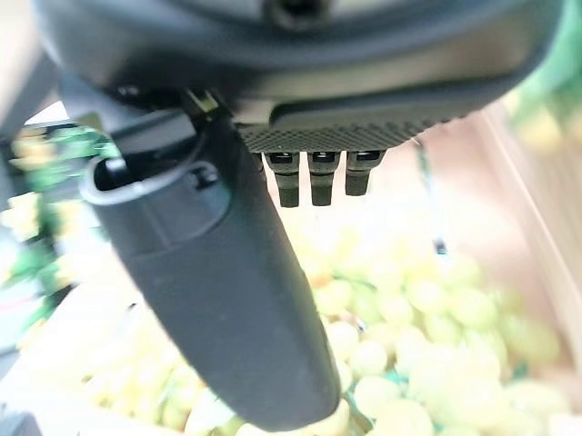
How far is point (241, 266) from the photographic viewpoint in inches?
2.35

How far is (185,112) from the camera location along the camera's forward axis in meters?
0.05

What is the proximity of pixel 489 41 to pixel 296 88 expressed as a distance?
29mm

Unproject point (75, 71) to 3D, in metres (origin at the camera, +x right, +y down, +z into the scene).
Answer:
(-0.035, -0.025, 0.044)

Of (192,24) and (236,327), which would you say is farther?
(236,327)

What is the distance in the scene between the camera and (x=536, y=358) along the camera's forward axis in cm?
17.0

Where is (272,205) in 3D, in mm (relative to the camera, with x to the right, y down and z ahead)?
(-5, -5, 69)

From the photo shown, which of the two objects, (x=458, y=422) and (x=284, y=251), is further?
(x=458, y=422)

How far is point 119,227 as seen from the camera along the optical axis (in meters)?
0.05

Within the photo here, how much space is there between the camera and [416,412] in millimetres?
141

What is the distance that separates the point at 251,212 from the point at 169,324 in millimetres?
33

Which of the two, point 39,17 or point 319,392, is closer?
point 39,17

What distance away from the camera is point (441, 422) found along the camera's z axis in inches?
5.30

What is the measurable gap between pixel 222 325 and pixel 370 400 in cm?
13.3

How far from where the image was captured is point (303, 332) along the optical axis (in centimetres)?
7.5

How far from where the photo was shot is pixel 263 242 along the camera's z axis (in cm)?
6.3

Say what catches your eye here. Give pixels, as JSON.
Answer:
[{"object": "green grapes", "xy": [401, 363]}]

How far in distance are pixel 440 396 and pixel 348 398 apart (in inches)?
1.91
